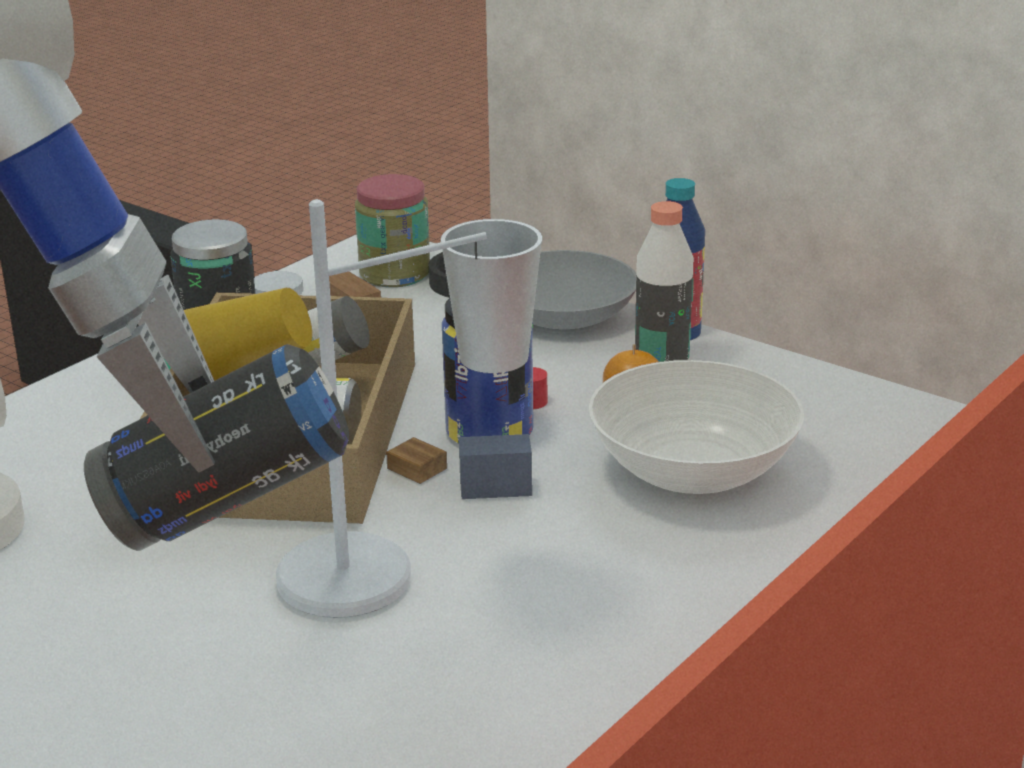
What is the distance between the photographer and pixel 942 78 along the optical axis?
174.9 cm

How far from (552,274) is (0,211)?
1.683m

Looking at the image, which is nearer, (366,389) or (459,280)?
(459,280)

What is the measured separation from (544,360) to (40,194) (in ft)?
2.936

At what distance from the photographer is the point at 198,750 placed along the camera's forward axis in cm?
117.3

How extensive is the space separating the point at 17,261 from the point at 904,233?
1.936 m

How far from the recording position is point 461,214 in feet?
13.535

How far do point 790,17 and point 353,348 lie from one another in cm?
64.1

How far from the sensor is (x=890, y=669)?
1.319 metres

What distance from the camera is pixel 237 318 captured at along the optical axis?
150.0cm

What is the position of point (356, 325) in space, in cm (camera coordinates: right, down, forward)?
(-14.9, -5.6, 159.3)

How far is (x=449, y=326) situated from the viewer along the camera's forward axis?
150.1 cm

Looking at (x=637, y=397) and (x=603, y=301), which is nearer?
(x=637, y=397)

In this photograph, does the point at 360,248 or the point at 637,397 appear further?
the point at 360,248

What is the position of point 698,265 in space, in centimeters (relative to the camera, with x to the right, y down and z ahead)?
(19.1, -12.1, 170.1)

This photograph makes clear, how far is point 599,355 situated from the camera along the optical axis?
67.29 inches

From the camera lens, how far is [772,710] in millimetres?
1144
